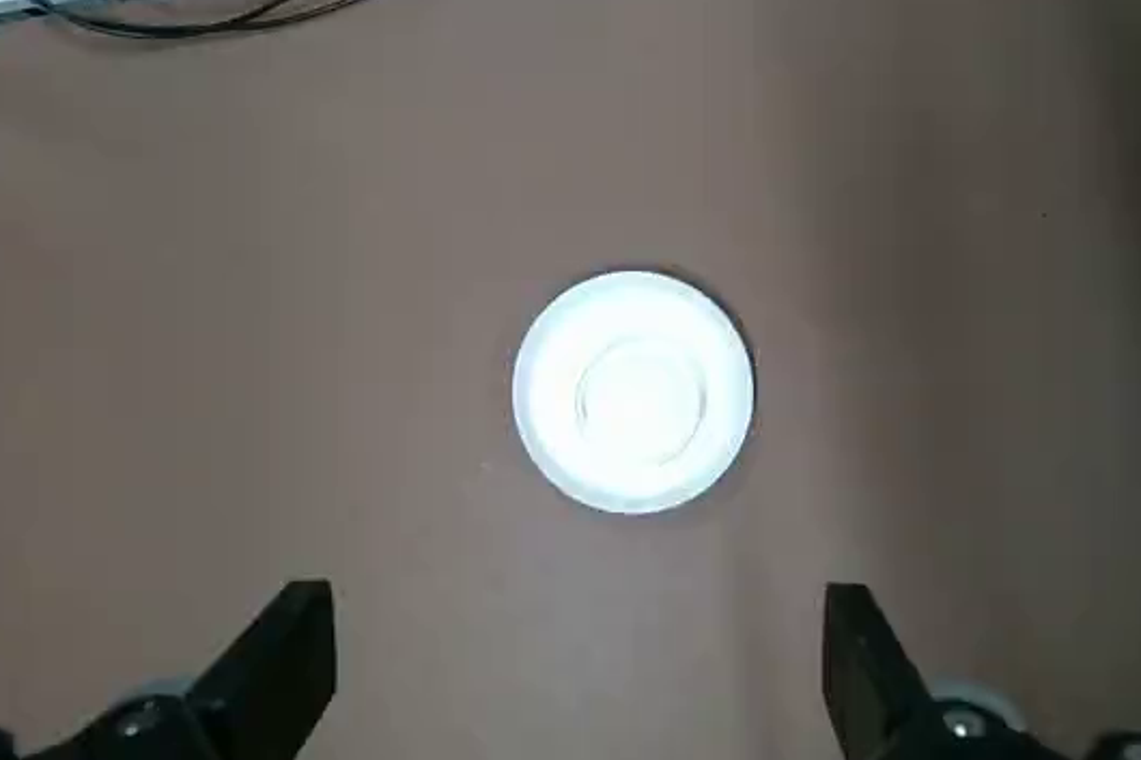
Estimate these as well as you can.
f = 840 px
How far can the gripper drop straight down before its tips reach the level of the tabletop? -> 19.6 inches
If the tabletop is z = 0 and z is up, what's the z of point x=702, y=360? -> 0.0 inches
